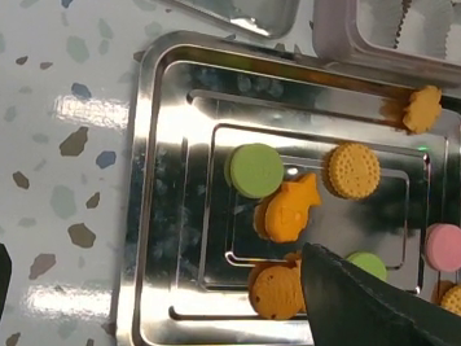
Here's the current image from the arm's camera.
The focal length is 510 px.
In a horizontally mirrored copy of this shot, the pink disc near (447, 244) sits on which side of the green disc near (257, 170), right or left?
left
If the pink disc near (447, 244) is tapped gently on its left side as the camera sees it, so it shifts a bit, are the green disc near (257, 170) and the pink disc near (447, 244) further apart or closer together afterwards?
further apart
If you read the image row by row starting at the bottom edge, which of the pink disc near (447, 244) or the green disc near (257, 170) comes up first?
the pink disc
